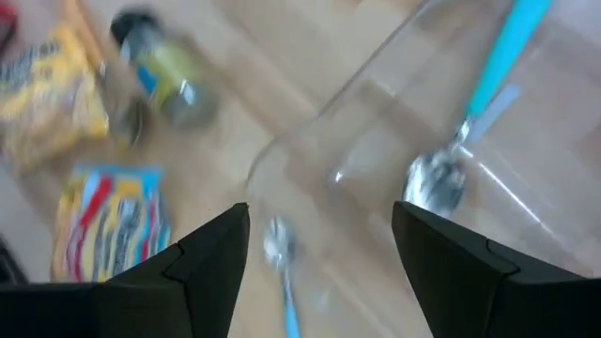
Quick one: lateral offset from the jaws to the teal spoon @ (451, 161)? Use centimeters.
right 9.5

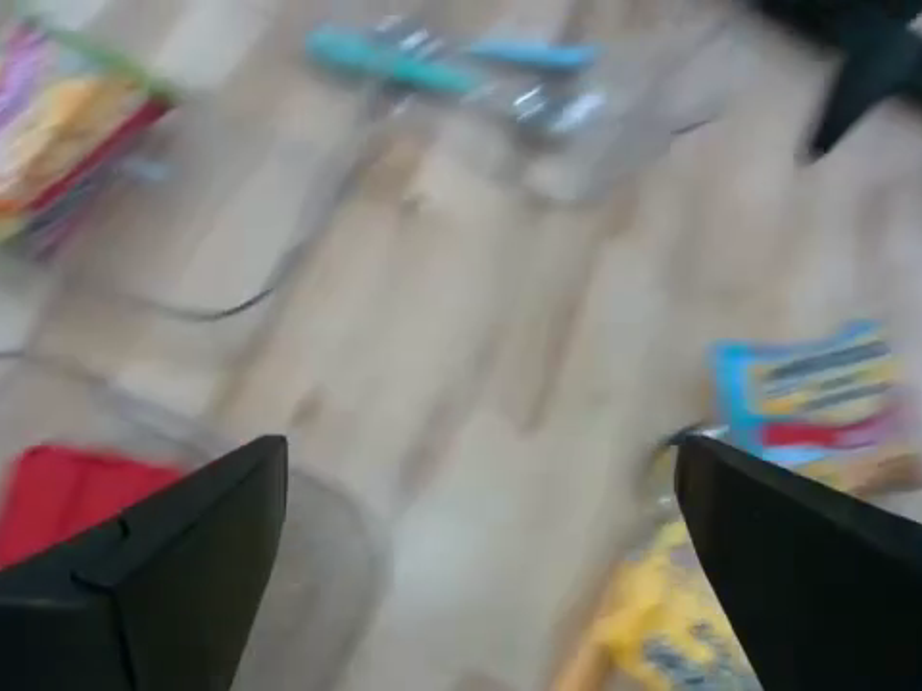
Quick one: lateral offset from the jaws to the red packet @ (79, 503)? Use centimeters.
left 13.7

